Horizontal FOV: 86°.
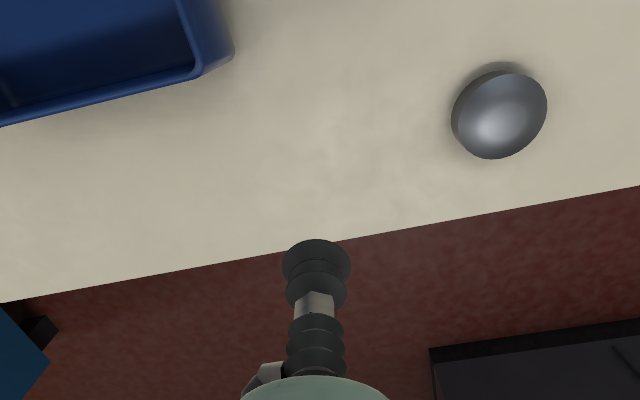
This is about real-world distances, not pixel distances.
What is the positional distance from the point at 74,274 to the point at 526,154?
481mm

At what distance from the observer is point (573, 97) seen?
28.5 cm

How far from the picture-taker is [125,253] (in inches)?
14.33

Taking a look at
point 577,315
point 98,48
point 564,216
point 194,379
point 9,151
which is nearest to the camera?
point 98,48

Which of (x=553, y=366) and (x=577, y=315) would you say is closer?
(x=553, y=366)

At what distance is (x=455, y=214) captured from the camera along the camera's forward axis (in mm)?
340

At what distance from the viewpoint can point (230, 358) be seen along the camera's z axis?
5.209ft

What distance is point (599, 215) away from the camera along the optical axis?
1.212 meters

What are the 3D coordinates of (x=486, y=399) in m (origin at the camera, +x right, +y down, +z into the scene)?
(0.639, 0.765, 1.308)

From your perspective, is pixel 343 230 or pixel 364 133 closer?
pixel 364 133

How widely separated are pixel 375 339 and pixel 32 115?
1537mm

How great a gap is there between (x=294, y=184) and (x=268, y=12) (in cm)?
14.4

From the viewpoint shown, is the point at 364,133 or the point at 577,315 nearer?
the point at 364,133

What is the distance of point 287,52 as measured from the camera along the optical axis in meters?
0.269

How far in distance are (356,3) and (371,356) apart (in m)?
1.599

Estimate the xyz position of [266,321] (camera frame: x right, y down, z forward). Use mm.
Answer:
(-231, 524, 1471)

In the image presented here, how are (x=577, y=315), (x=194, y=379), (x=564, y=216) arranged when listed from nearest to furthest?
(x=564, y=216) → (x=577, y=315) → (x=194, y=379)

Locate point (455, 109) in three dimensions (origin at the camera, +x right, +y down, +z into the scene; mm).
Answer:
(113, -75, 284)

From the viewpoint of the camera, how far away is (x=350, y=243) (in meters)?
1.273

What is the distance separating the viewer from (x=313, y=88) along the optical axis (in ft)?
0.926

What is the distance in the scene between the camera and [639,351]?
1334mm

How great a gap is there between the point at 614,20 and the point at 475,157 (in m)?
0.137

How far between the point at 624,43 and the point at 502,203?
0.505 feet
